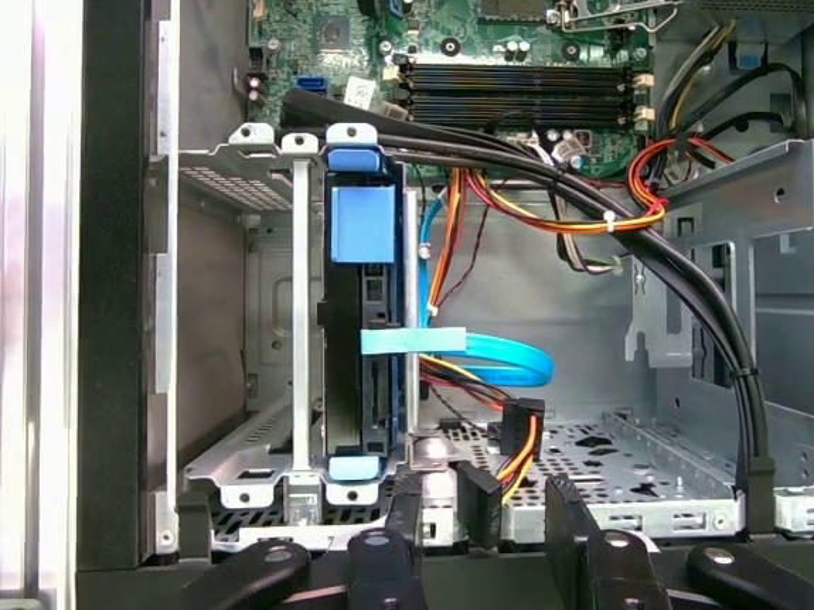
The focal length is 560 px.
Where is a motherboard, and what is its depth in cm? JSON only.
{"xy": [507, 33], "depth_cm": 34.3}
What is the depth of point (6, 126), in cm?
33.9
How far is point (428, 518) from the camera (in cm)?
18.1
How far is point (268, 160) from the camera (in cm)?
21.4
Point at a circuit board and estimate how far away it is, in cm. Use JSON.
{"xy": [309, 30], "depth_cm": 33.4}
